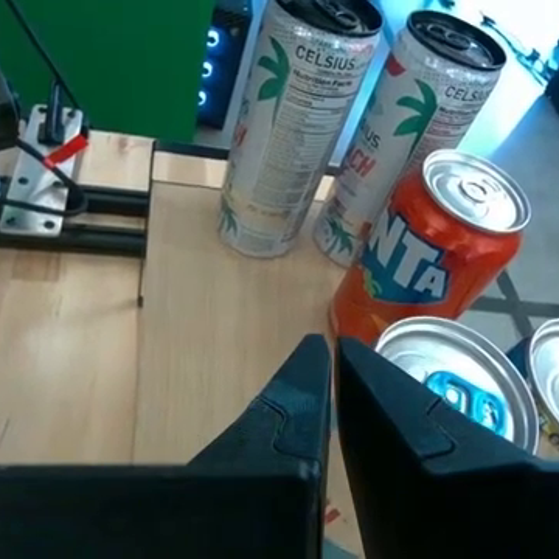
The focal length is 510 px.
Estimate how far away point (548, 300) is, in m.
1.928
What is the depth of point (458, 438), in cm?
6.3
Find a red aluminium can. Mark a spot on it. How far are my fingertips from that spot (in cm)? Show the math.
Where the fingertips would meet: at (342, 360), depth ≈ 10.9 cm
Red aluminium can: at (443, 238), depth ≈ 21.8 cm
Forward = object depth − fingertip depth = 21.8 − 10.9 = 10.9 cm
Right of the fingertips ≈ 5.4 cm
Down from the fingertips ≈ -3.4 cm
Total distance = √(forward² + right² + down²) = √(10.9² + 5.4² + (-3.4)²) = 12.6 cm
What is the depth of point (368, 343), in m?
0.282
